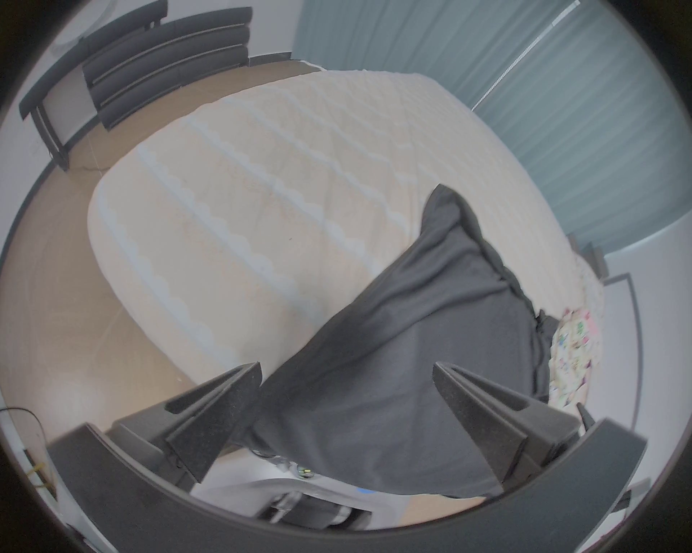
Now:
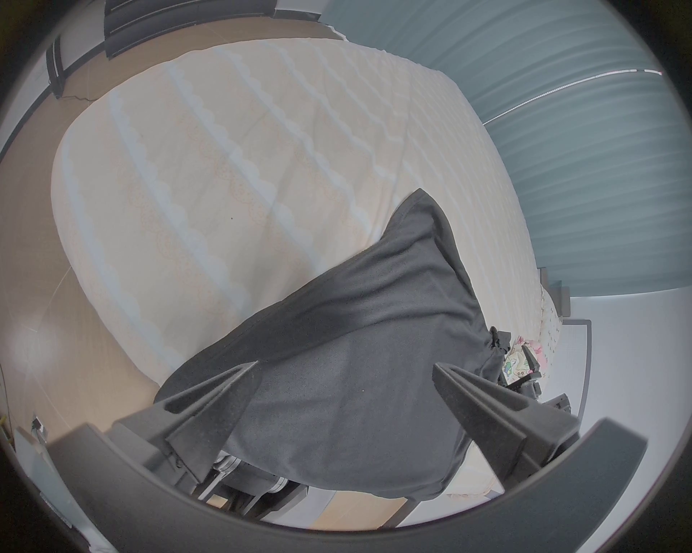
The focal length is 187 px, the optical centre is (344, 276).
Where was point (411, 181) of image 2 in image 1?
[429, 179]
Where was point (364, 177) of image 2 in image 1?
[390, 185]
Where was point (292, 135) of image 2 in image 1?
[320, 161]
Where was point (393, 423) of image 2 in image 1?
hidden
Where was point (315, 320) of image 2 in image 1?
[383, 316]
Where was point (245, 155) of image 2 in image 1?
[287, 184]
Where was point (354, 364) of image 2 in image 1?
[424, 354]
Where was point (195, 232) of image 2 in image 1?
[259, 256]
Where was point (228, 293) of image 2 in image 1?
[300, 305]
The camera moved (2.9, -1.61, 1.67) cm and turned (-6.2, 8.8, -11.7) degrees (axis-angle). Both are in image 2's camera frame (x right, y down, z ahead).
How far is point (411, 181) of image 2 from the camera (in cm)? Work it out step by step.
In image 1: (429, 179)
Lens distortion: too large to triangulate
Depth by eye ≈ 26.0 cm
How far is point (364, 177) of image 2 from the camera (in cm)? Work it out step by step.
In image 1: (390, 185)
Lens distortion: too large to triangulate
Depth by eye ≈ 21.4 cm
